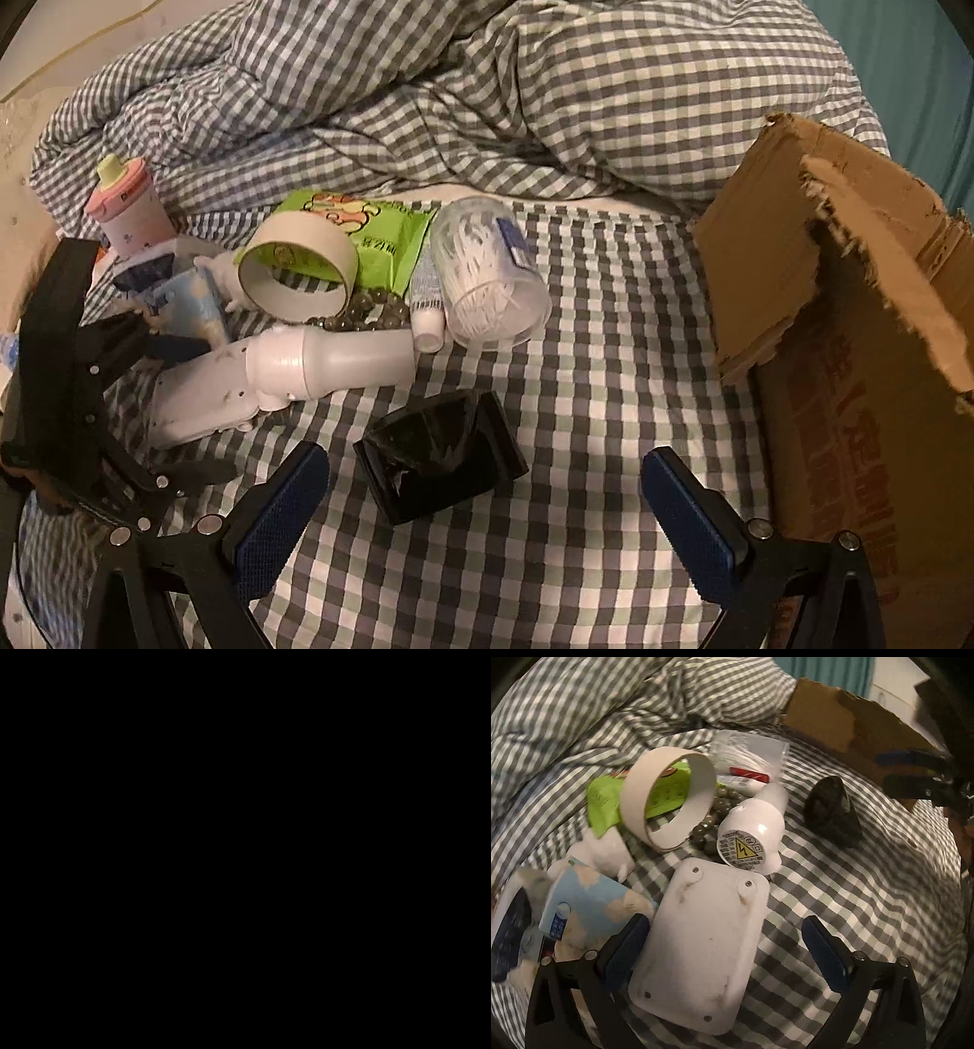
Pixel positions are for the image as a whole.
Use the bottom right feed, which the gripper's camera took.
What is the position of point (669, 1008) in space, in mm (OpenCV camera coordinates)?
(-29, 77, 73)

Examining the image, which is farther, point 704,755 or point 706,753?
point 706,753

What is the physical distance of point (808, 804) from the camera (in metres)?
0.177

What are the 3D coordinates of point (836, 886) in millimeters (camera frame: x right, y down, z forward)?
(93, 19, 135)

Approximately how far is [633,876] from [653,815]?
0.061 meters

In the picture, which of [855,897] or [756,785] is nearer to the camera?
[855,897]

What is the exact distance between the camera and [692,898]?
4.25 inches

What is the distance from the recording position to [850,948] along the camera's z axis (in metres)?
0.107

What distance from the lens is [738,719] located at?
0.922 feet

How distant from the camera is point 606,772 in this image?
20.0 centimetres

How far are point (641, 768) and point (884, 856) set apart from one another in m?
0.253

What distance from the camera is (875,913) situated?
12.0cm

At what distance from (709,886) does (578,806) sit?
22.0 centimetres

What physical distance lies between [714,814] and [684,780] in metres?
0.045

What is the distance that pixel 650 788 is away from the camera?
9.9cm

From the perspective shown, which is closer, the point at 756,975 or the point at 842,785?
the point at 756,975

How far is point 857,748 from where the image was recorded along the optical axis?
20.7 centimetres

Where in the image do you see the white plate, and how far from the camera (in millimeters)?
(699, 946), 93 millimeters
